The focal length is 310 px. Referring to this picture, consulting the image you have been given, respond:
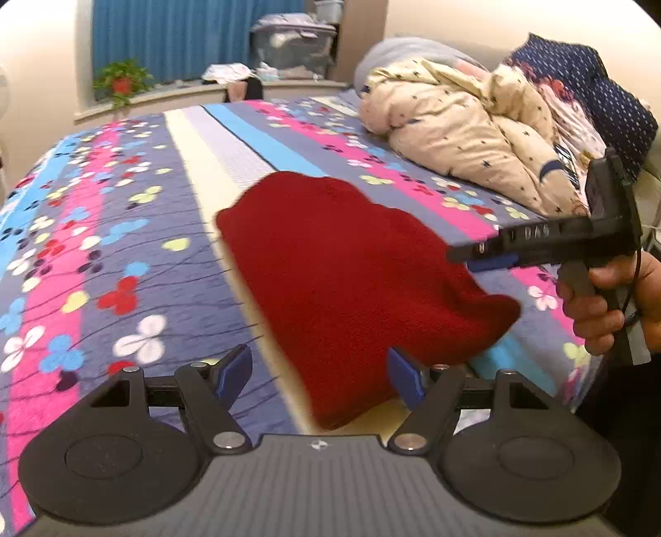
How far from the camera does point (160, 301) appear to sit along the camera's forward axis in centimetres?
34.4

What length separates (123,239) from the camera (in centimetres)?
43.2

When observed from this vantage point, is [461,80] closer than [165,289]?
No

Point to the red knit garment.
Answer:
[351, 269]

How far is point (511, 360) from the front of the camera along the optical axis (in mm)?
324

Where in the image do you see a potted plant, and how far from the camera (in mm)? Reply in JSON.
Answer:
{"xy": [122, 81], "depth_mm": 1399}

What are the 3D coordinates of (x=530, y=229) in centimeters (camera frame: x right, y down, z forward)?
(16.2, -3.6, 19.7)

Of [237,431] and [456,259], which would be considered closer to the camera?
[237,431]

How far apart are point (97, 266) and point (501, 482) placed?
1.654 feet

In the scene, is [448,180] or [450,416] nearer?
[450,416]

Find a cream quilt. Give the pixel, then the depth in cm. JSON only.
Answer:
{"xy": [462, 123], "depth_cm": 71.9}

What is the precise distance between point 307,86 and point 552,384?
227.9 centimetres

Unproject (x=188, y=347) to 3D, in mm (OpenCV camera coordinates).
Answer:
(-142, 75, 300)

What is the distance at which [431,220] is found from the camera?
570mm

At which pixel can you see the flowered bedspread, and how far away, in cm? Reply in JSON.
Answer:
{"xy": [103, 231], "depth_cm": 44.8}

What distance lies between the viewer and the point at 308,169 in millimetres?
708

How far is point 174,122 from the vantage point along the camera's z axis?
103.6 centimetres

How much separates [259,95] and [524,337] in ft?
6.824

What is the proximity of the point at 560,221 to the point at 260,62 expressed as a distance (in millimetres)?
2487

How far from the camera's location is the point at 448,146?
74.7 centimetres

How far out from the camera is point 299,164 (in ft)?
2.407
